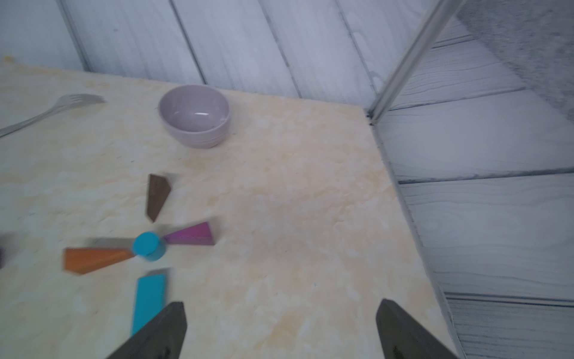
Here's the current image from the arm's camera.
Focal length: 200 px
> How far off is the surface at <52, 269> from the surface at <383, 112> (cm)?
around 66.0cm
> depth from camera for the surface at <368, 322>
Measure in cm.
around 27.6cm
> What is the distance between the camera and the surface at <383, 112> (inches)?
around 20.2in
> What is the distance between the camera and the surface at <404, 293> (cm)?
around 30.5cm
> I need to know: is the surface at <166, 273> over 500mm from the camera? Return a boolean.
false
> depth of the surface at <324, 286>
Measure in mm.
around 288mm
